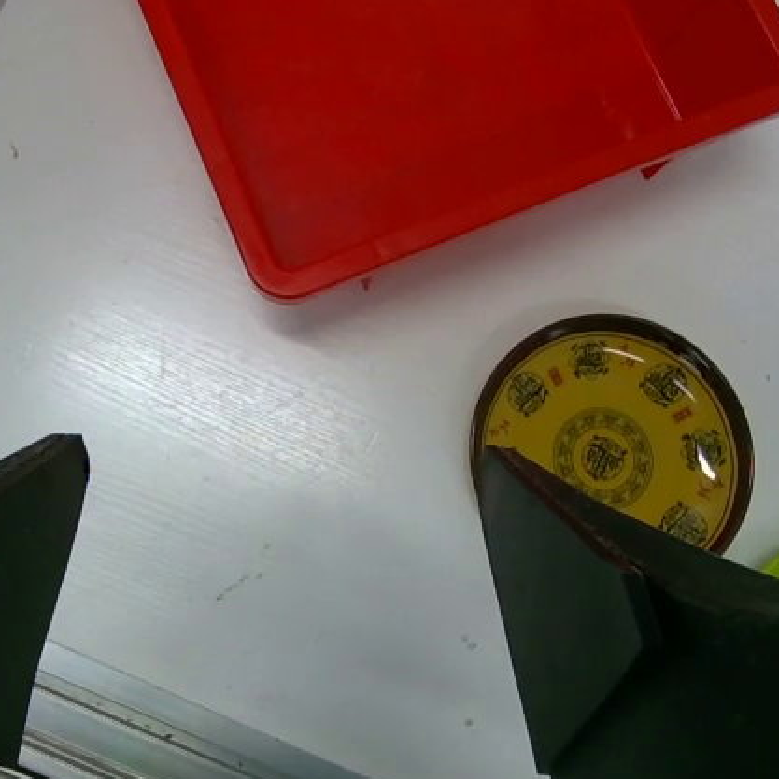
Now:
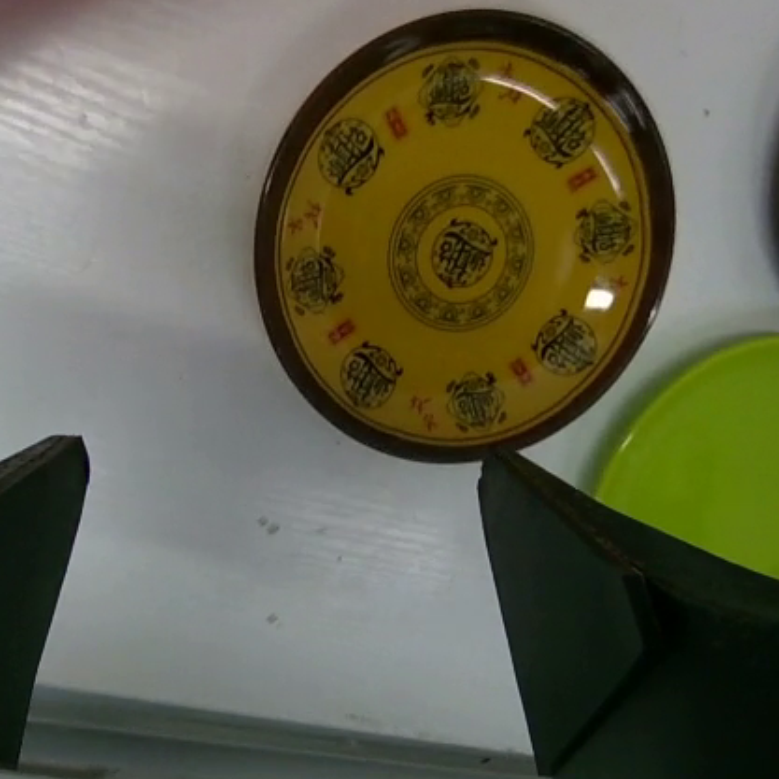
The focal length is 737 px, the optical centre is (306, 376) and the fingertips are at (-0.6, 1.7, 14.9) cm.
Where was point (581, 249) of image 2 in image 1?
[688, 461]
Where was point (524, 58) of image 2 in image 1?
[634, 341]
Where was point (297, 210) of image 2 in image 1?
[495, 423]
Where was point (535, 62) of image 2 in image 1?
[641, 343]
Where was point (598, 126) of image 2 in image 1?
[689, 382]
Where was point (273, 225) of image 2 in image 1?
[481, 431]
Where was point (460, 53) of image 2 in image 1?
[593, 337]
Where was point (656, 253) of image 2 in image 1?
[741, 463]
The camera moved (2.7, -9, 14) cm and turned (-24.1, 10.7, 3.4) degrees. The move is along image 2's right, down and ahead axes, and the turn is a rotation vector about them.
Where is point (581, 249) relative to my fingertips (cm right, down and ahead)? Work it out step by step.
In image 1: (688, 461)
Lens distortion: small
With the camera's turn undone = (688, 461) rotated by (24.1, -10.7, -3.4) degrees = (534, 129)
Shift in y = 129 − 249 = -120 px
Pixels from centre = 129 − 376 = -247 px
Depth = (focal length × move down − pixels from centre × move ahead) / shift = (737 × (-9) − (-247) × 14) / (-120) = (-6633 − (-3458)) / (-120) = -3175 / (-120) = 26.5 cm
Right of the camera = (x − centre x) × depth / focal length = (581 − 306) × 26.5 / 737 = 9.9 cm
Down from the camera = (y − centre y) × depth / focal length = (249 − 376) × 26.5 / 737 = -4.6 cm
Offset = (right, down, depth) − fingertips = (9.9, -4.6, 26.5) − (-0.6, 1.7, 14.9) = (10.5, -6.3, 11.6) cm
Between the fingers? no
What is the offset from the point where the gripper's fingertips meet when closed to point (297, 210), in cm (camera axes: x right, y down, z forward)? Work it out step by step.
In image 1: (495, 423)
Lens distortion: small
With the camera's turn undone = (495, 423) rotated by (24.1, -10.7, -3.4) degrees = (352, 96)
Shift in y = 96 − 210 = -114 px
Pixels from centre = 96 − 376 = -280 px
Depth = (focal length × move down − pixels from centre × move ahead) / shift = (737 × (-9) − (-280) × 14) / (-114) = (-6633 − (-3920)) / (-114) = -2713 / (-114) = 23.8 cm
Right of the camera = (x − centre x) × depth / focal length = (297 − 306) × 23.8 / 737 = -0.3 cm
Down from the camera = (y − centre y) × depth / focal length = (210 − 376) × 23.8 / 737 = -5.4 cm
Offset = (right, down, depth) − fingertips = (-0.3, -5.4, 23.8) − (-0.6, 1.7, 14.9) = (0.3, -7.1, 8.9) cm
Between the fingers? no
